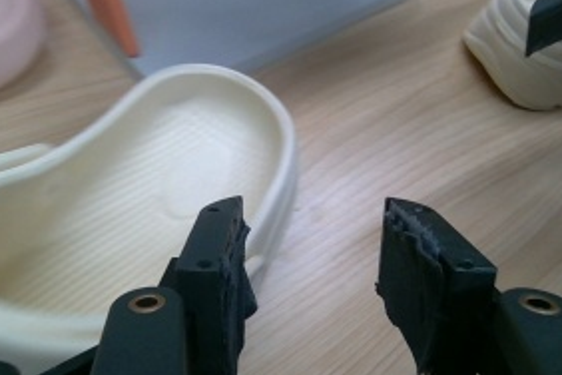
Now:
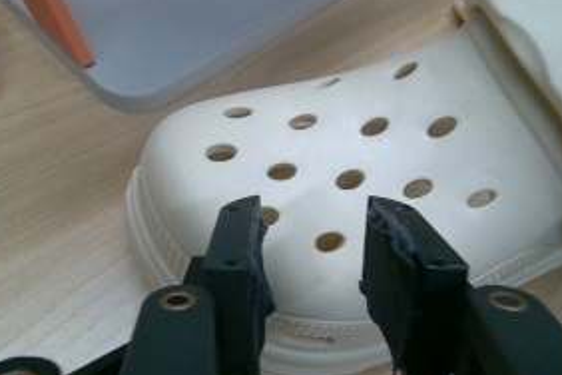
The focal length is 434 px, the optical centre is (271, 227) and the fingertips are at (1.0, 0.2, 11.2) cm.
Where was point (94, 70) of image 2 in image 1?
[139, 61]
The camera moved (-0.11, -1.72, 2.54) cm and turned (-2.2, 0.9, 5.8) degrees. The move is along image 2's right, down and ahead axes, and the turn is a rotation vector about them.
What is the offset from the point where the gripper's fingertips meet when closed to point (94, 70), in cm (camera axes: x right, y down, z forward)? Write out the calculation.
Same point in image 1: (139, 61)
Lens distortion: small
With the camera's turn undone = (139, 61) rotated by (2.2, -0.9, -5.8) degrees = (112, 56)
Disparity in x = 112 − 94 = 18 px
Pixels from centre = 112 − 271 = -159 px
Depth = (focal length × move right − pixels from centre × move ahead) / disparity = (434 × (-0.11) − (-159) × 2.54) / 18 = (-47.74 − (-403.86)) / 18 = 356.12 / 18 = 19.8 cm
Right of the camera = (x − centre x) × depth / focal length = (94 − 271) × 19.8 / 434 = -8.1 cm
Down from the camera = (y − centre y) × depth / focal length = (70 − 227) × 19.8 / 434 = -7.2 cm
From the fingertips = (right, down, depth) − fingertips = (-8.1, -7.2, 19.8) − (1.0, 0.2, 11.2) = (-9.1, -7.4, 8.6) cm
If I closed now, would that point be between the fingertips? no
